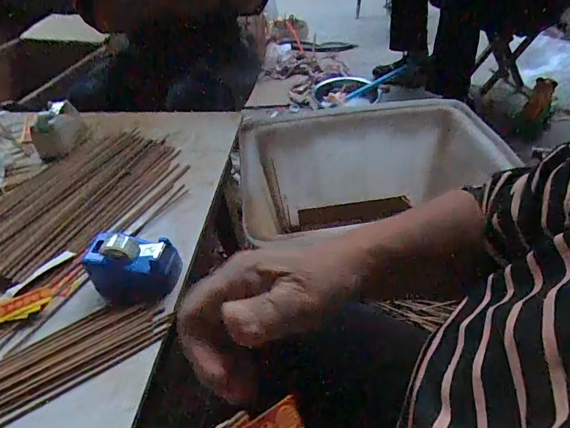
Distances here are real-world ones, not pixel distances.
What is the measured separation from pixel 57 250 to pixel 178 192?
0.177 meters

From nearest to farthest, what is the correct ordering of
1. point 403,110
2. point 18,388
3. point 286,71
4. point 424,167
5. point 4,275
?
1. point 18,388
2. point 4,275
3. point 403,110
4. point 424,167
5. point 286,71

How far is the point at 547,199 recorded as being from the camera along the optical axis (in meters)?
0.251

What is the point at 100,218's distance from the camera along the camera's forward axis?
1.944ft

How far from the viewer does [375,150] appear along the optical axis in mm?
1019

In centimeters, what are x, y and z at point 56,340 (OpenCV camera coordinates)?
(-25.1, 13.9, 44.9)

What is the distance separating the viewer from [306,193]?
1.052 metres

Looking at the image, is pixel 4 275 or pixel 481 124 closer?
pixel 4 275

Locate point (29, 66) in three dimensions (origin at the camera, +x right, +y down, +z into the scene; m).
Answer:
(-0.847, -0.489, 1.358)

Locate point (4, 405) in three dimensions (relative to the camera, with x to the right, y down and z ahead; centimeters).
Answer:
(-27.3, 18.7, 40.0)

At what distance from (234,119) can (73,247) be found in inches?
15.28

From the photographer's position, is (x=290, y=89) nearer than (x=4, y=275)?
No

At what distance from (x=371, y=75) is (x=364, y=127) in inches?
26.82

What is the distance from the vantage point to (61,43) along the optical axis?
1245mm

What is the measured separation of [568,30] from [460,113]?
1.172 m

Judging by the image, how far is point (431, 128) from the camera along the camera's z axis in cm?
102.0

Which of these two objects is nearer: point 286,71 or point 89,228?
point 89,228

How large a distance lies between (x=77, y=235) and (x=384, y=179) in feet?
2.527

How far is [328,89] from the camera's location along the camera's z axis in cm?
150.7

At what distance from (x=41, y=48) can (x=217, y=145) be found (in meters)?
0.914

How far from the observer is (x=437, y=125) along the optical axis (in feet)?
3.338

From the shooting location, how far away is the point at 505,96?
5.253 ft

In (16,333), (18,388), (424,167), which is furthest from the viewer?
(424,167)
